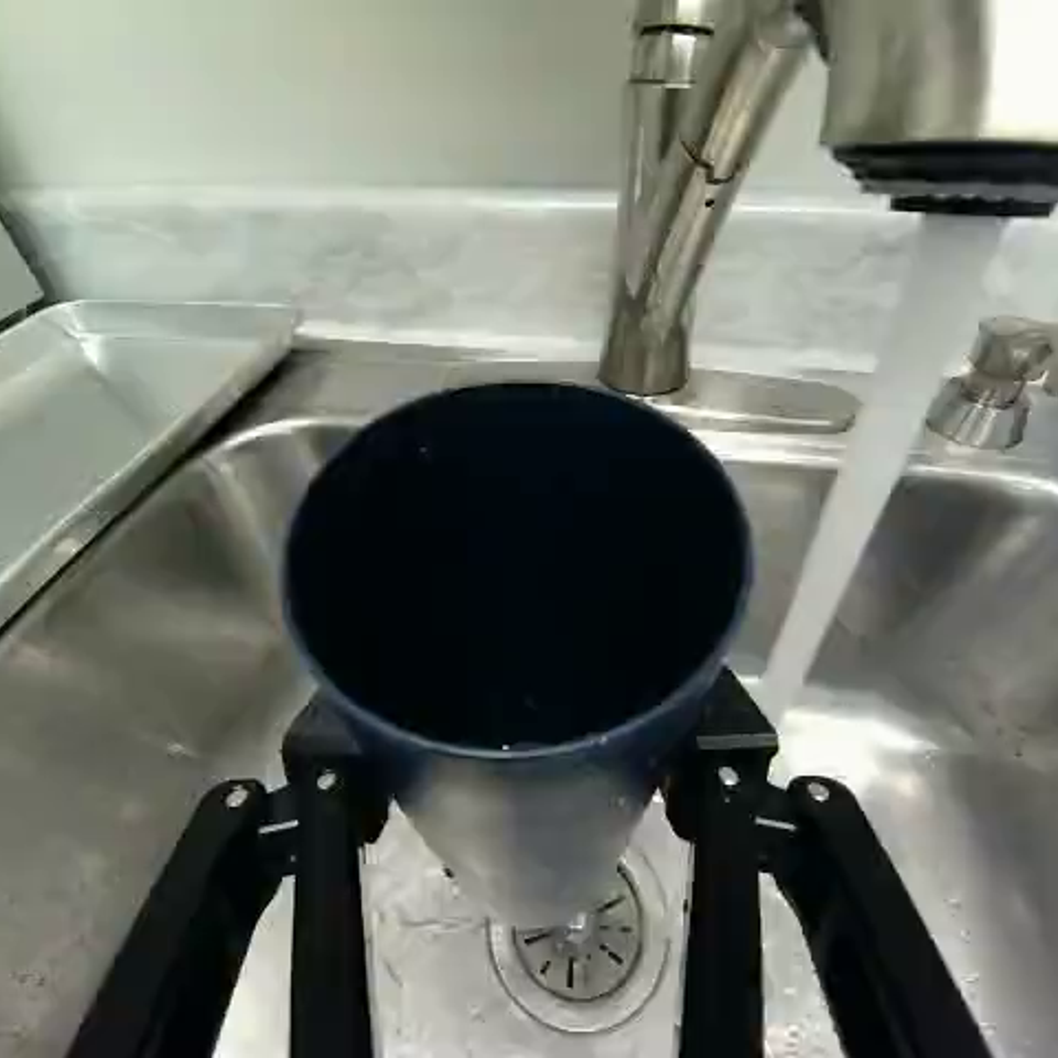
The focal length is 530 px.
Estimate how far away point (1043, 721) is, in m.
0.30
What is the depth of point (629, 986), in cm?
30.9
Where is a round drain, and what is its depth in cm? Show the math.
Location: (583, 975)
Endpoints: (512, 996), (665, 918)
Size in the image = sqrt((665 - 512)^2 + (996 - 918)^2) = 172 px
Real size ≈ 10.3 cm
Depth = focal length * real size / size in the image = 530 * 10.3 / 172 = 31.7 cm
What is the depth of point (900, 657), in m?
0.34
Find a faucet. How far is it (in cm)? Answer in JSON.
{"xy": [999, 109], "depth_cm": 7.0}
